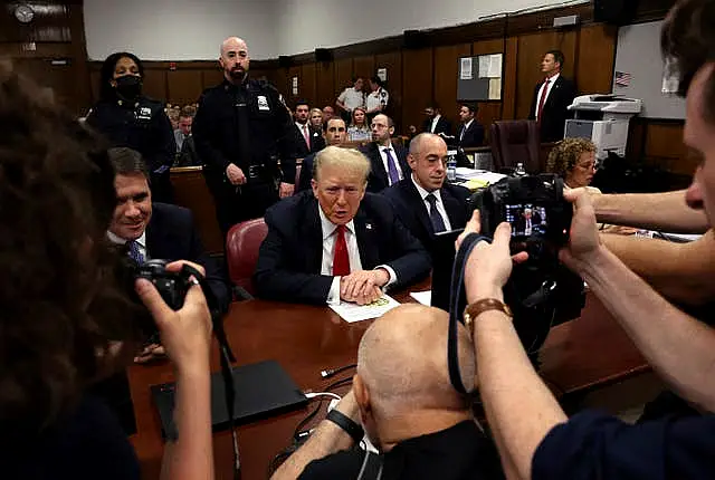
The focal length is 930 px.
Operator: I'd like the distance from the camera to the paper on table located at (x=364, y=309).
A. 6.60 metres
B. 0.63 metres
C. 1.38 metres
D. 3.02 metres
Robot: D.
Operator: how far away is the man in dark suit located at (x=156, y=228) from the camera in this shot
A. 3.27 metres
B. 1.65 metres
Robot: A.
